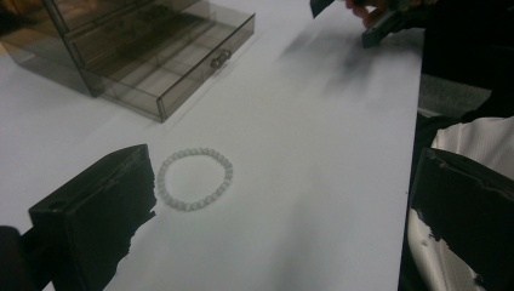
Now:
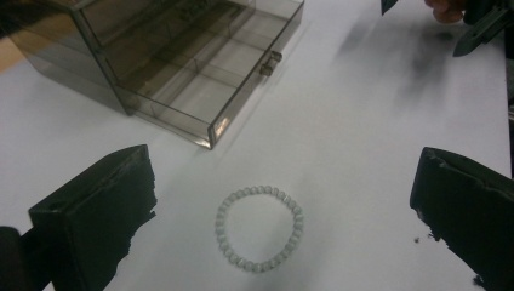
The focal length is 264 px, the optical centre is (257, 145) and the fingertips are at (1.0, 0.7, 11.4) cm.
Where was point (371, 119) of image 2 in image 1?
[303, 102]
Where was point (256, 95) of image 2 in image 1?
[208, 84]
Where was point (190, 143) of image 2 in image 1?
[145, 118]
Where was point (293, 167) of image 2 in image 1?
[231, 136]
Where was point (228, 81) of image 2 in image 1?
[183, 72]
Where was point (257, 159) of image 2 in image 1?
[201, 130]
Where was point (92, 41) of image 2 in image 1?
[62, 27]
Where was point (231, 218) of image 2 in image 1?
[172, 172]
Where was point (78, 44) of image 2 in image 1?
[50, 29]
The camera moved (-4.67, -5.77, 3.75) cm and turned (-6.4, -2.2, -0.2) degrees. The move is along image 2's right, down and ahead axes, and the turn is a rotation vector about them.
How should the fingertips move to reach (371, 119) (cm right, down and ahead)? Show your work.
In image 1: (303, 102)
Lens distortion: small
With the camera's turn undone = (303, 102) rotated by (6.4, 2.2, 0.2) degrees = (315, 71)
Disparity in x = 315 − 371 = -56 px
Pixels from centre = 315 − 257 = 58 px
Depth = (focal length × move right − pixels from centre × move ahead) / disparity = (264 × (-4.67) − 58 × 3.75) / (-56) = (-1232.88 − 217.5) / (-56) = -1450.38 / (-56) = 25.9 cm
Right of the camera = (x − centre x) × depth / focal length = (371 − 257) × 25.9 / 264 = 11.2 cm
Down from the camera = (y − centre y) × depth / focal length = (119 − 145) × 25.9 / 264 = -2.6 cm
Offset = (right, down, depth) − fingertips = (11.2, -2.6, 25.9) − (1.0, 0.7, 11.4) = (10.2, -3.3, 14.5) cm
Would the fingertips close on that exact spot? no
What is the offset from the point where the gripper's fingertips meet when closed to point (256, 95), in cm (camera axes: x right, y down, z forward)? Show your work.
In image 1: (208, 84)
Lens distortion: small
With the camera's turn undone = (208, 84) rotated by (6.4, 2.2, 0.2) degrees = (217, 52)
Disparity in y = 52 − 95 = -43 px
Pixels from centre = 52 − 145 = -93 px
Depth = (focal length × move down − pixels from centre × move ahead) / disparity = (264 × (-5.77) − (-93) × 3.75) / (-43) = (-1523.28 − (-348.75)) / (-43) = -1174.53 / (-43) = 27.3 cm
Right of the camera = (x − centre x) × depth / focal length = (256 − 257) × 27.3 / 264 = -0.1 cm
Down from the camera = (y − centre y) × depth / focal length = (95 − 145) × 27.3 / 264 = -5.2 cm
Offset = (right, down, depth) − fingertips = (-0.1, -5.2, 27.3) − (1.0, 0.7, 11.4) = (-1.1, -5.9, 15.9) cm
Would the fingertips close on that exact spot? no
